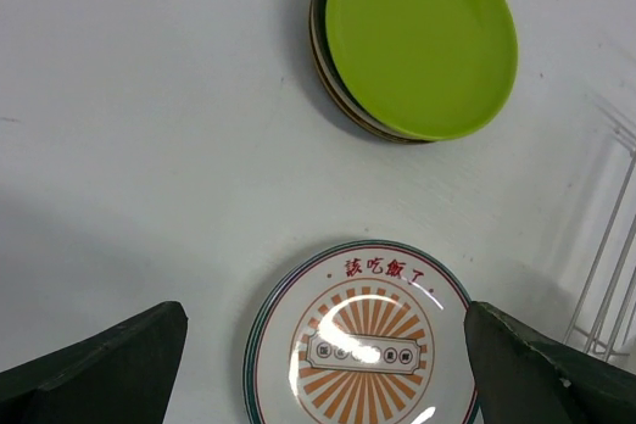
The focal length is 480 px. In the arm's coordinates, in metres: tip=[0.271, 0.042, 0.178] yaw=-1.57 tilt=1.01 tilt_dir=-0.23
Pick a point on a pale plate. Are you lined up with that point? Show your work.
Pale plate: pixel (360, 386)
Going straight down, the gripper lands at: (239, 301)
Gap right in the image ≈ 0.084 m
Gap up in the image ≈ -0.061 m
Image right, in the arm's axes = (cos(yaw), sin(yaw)) = (cos(-1.57), sin(-1.57)) = (0.001, -1.000)
Image up, in the arm's axes = (-sin(yaw), cos(yaw)) = (1.000, 0.001)
Move = gap right · image right + gap up · image up = 0.084 · (0.001, -1.000) + (-0.061) · (1.000, 0.001) = (-0.061, -0.084) m
Goal = tip + move = (0.271, 0.042) + (-0.061, -0.084) = (0.210, -0.042) m
Distance to move = √((-0.061)² + (-0.084)²) = 0.104 m
Lined up (within 0.02 m)? 0.104 ≥ 0.02, so no
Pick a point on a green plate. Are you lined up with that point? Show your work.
Green plate: pixel (423, 34)
Going straight down, the gripper lands at: (239, 301)
Gap right in the image ≈ 0.129 m
Gap up in the image ≈ 0.198 m
Image right, in the arm's axes = (cos(yaw), sin(yaw)) = (cos(-1.57), sin(-1.57)) = (0.001, -1.000)
Image up, in the arm's axes = (-sin(yaw), cos(yaw)) = (1.000, 0.001)
Move = gap right · image right + gap up · image up = 0.129 · (0.001, -1.000) + 0.198 · (1.000, 0.001) = (0.198, -0.129) m
Goal = tip + move = (0.271, 0.042) + (0.198, -0.129) = (0.469, -0.087) m
Distance to move = √(0.198² + (-0.129)²) = 0.236 m
Lined up (within 0.02 m)? 0.236 ≥ 0.02, so no
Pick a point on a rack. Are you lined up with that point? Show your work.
Rack: pixel (631, 250)
Going straight down, the gripper lands at: (239, 301)
Gap right in the image ≈ 0.356 m
Gap up in the image ≈ 0.043 m
Image right, in the arm's axes = (cos(yaw), sin(yaw)) = (cos(-1.57), sin(-1.57)) = (0.001, -1.000)
Image up, in the arm's axes = (-sin(yaw), cos(yaw)) = (1.000, 0.001)
Move = gap right · image right + gap up · image up = 0.356 · (0.001, -1.000) + 0.043 · (1.000, 0.001) = (0.043, -0.356) m
Goal = tip + move = (0.271, 0.042) + (0.043, -0.356) = (0.314, -0.314) m
Distance to move = √(0.043² + (-0.356)²) = 0.359 m
Lined up (within 0.02 m)? 0.359 ≥ 0.02, so no
